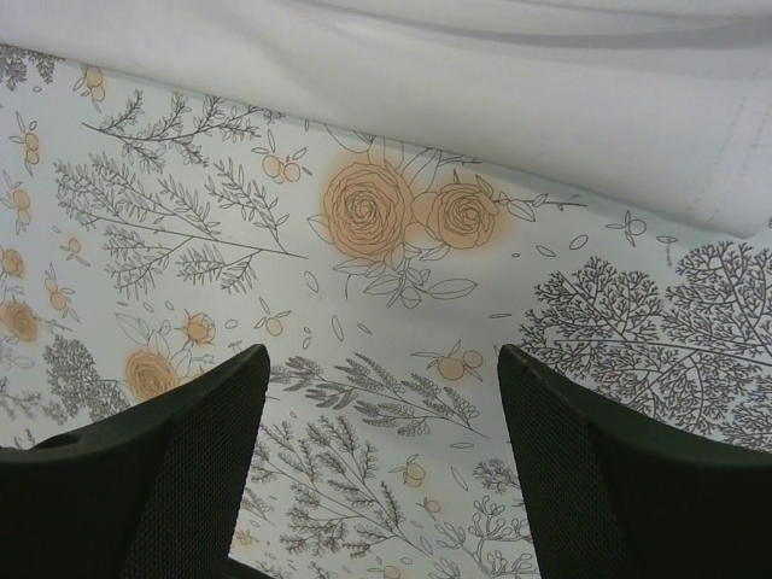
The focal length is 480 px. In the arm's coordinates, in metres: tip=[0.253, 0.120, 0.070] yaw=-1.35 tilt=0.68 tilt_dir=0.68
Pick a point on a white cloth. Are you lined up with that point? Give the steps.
White cloth: at (633, 101)
Where the gripper would land if lowered vertically: (430, 304)
Gap right in the image ~ 0.069 m
Gap up in the image ~ 0.079 m
Image right, in the arm's axes = (cos(yaw), sin(yaw)) = (cos(-1.35), sin(-1.35)) = (0.219, -0.976)
Image up, in the arm's axes = (-sin(yaw), cos(yaw)) = (0.976, 0.219)
Move = gap right * image right + gap up * image up = 0.069 * (0.219, -0.976) + 0.079 * (0.976, 0.219) = (0.092, -0.050) m
Goal = tip + move = (0.253, 0.120) + (0.092, -0.050) = (0.345, 0.070) m
Length of the move = sqrt(0.092**2 + (-0.050)**2) = 0.105 m
Lined up (within 0.02 m)? 0.105 >= 0.02, so no
